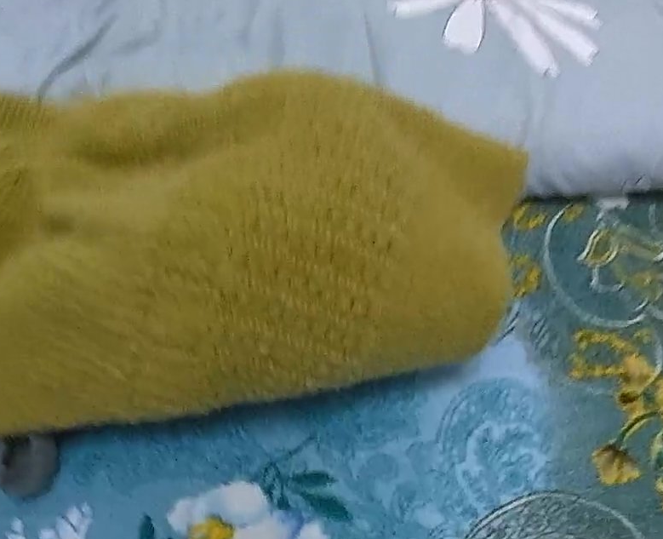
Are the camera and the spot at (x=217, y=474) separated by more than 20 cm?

Yes.

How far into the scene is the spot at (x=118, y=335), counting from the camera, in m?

Approximately 0.263 m.

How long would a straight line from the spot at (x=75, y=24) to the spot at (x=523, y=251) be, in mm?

Approximately 433 mm.

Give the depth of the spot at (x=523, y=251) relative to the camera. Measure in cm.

Approximately 32.2 cm.

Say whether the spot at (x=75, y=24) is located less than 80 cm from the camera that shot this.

Yes.

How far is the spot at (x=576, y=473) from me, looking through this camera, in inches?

Approximately 10.0 in.

